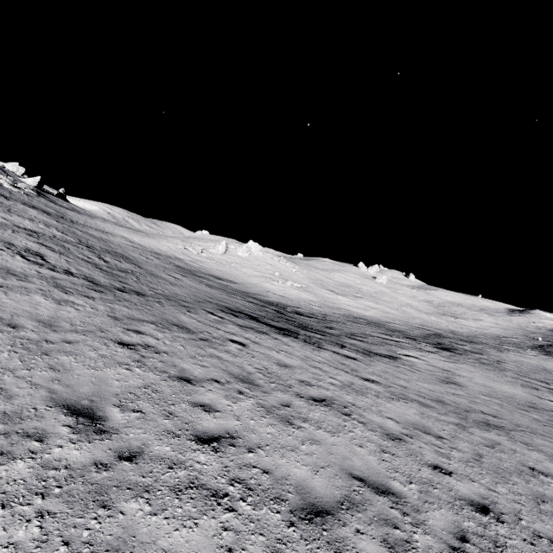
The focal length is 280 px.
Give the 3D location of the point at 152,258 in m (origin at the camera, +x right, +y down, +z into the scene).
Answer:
(-12.56, -1.79, 28.00)

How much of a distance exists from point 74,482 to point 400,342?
24636mm

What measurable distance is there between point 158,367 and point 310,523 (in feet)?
16.1

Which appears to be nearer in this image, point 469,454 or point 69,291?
point 469,454

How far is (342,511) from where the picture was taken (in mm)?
4590

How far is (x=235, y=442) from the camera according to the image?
541 cm

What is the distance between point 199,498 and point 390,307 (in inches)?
2162

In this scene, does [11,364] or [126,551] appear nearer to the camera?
[126,551]

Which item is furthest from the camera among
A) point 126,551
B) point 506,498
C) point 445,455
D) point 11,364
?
point 445,455

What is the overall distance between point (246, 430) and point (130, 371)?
10.2ft

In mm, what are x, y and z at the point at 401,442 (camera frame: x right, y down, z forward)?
(3332, 4439, 7379)

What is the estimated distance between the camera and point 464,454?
7.81 m

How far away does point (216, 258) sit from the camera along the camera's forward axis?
1735 inches

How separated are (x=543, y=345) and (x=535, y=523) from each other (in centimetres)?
5630

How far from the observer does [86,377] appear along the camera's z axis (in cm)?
591

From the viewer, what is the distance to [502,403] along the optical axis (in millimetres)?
14094

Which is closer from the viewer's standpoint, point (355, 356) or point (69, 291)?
point (69, 291)

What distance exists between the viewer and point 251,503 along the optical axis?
4.22m

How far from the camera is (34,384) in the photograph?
5.21m

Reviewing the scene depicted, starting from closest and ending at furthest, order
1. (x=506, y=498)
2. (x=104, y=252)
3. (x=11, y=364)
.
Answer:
(x=11, y=364) → (x=506, y=498) → (x=104, y=252)

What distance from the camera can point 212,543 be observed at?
3.51 metres

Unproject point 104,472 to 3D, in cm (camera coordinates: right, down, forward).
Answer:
(-247, 282, 399)

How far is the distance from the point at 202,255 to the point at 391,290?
5388cm
